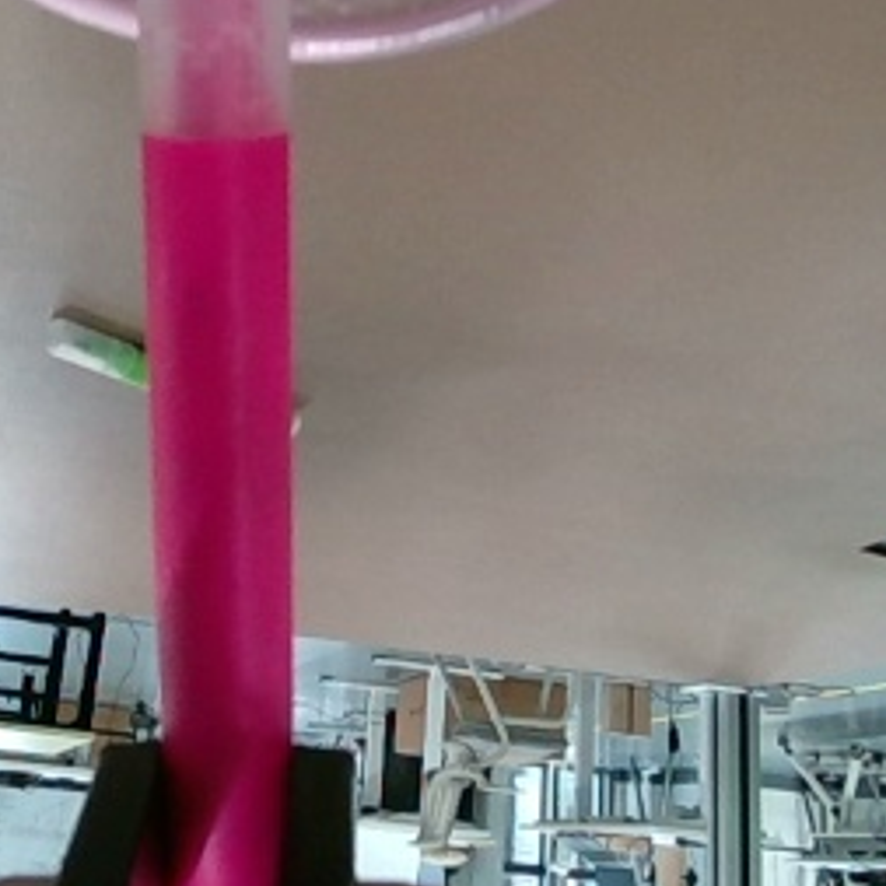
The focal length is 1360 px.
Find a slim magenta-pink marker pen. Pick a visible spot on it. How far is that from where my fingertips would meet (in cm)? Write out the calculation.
Where the fingertips would meet: pixel (235, 831), depth ~ 16.4 cm
Slim magenta-pink marker pen: pixel (218, 334), depth ~ 13.7 cm
Ahead = object depth - fingertip depth = 13.7 - 16.4 = -2.7 cm
Right of the fingertips ~ 0.0 cm
Down from the fingertips ~ -6.0 cm
Distance = sqrt(ahead**2 + right**2 + down**2) = sqrt((-2.7)**2 + 0.0**2 + (-6.0)**2) = 6.6 cm
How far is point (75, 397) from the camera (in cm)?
62.0
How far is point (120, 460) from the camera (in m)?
0.719
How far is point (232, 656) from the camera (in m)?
0.145
